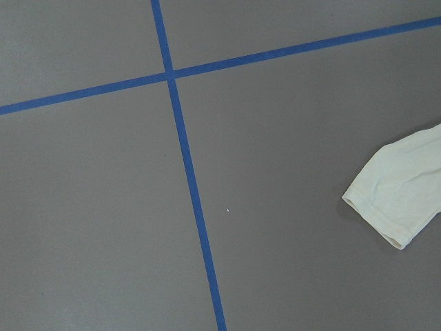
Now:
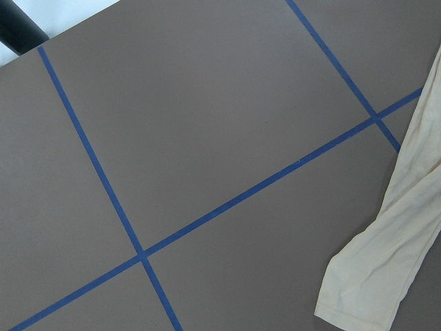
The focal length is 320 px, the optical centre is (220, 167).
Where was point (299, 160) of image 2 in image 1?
[387, 27]
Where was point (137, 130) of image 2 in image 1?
out of view
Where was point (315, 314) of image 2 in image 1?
[344, 197]
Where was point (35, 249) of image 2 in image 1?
[43, 26]
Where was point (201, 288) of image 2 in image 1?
[227, 133]
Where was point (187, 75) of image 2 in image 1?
out of view
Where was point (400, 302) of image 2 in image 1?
[437, 214]
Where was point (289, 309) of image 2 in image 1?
[315, 185]
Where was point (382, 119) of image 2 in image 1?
out of view
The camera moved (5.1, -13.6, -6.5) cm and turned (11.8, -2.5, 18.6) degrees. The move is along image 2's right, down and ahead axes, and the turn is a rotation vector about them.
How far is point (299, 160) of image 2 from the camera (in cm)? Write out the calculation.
Same point in image 1: (387, 27)
Lens distortion: small
With the camera's turn undone = (387, 27) rotated by (-11.8, 2.5, -18.6) degrees = (350, 53)
Disparity in y = 53 - 160 = -107 px
Pixels from centre = 53 - 167 = -114 px
Depth = (focal length × move down - pixels from centre × move ahead) / disparity = (320 × (-13.6) - (-114) × (-6.5)) / (-107) = (-4352 - 741) / (-107) = -5093 / (-107) = 47.6 cm
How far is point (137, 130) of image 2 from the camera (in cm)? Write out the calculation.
Same point in image 1: out of view, so can't triangulate
Depth ≈ 50.2 cm
